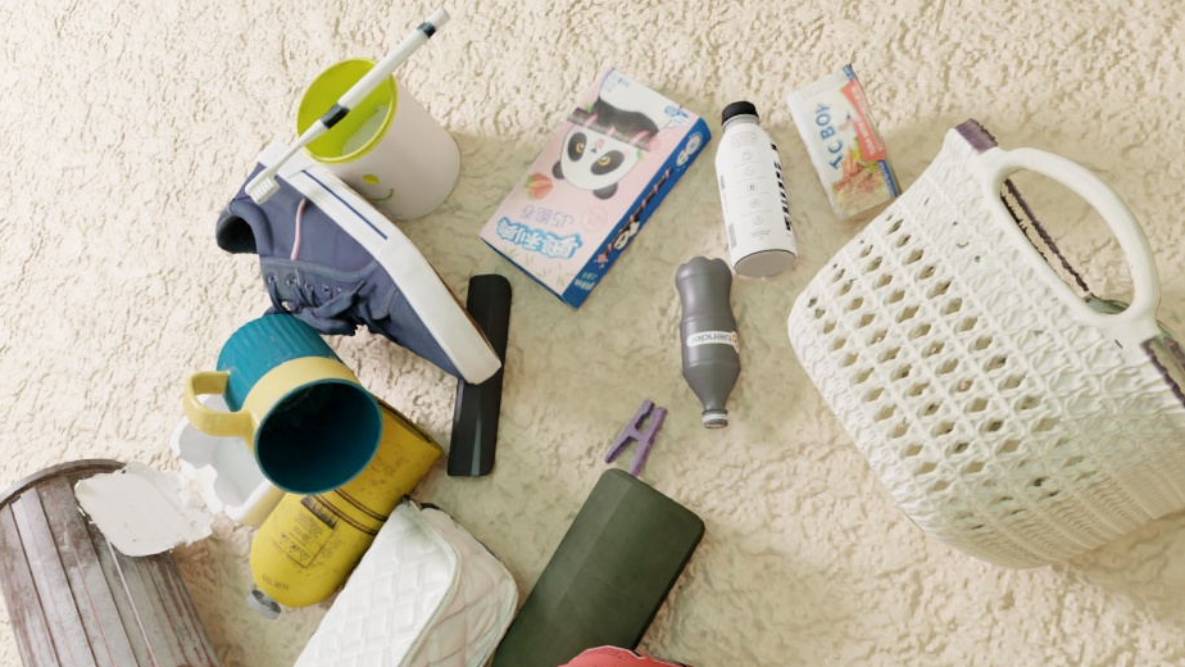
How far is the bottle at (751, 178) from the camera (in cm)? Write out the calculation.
Edges: (739, 100), (766, 277)
Physical span across the line of sight ≈ 11.6 cm
Span in the image = sqrt((766 - 739)^2 + (277 - 100)^2) = 179 px
Focal length ≈ 1180 px
Distance = focal length * physical span / span in the image = 1180 * 11.6 / 179 = 76.5 cm
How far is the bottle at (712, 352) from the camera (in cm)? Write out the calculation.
Edges: (703, 257), (716, 428)
Physical span across the line of sight ≈ 10.9 cm
Span in the image = sqrt((716 - 703)^2 + (428 - 257)^2) = 171 px
Distance = focal length * physical span / span in the image = 1180 * 10.9 / 171 = 75.2 cm
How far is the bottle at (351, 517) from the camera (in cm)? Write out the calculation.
Edges: (406, 416), (257, 611)
Physical span across the line of sight ≈ 16.9 cm
Span in the image = sqrt((406 - 257)^2 + (611 - 416)^2) = 245 px
Distance = focal length * physical span / span in the image = 1180 * 16.9 / 245 = 81.4 cm
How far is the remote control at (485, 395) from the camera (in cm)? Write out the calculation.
Edges: (493, 274), (469, 476)
Physical span across the line of sight ≈ 14.3 cm
Span in the image = sqrt((493 - 469)^2 + (476 - 274)^2) = 203 px
Distance = focal length * physical span / span in the image = 1180 * 14.3 / 203 = 83.1 cm
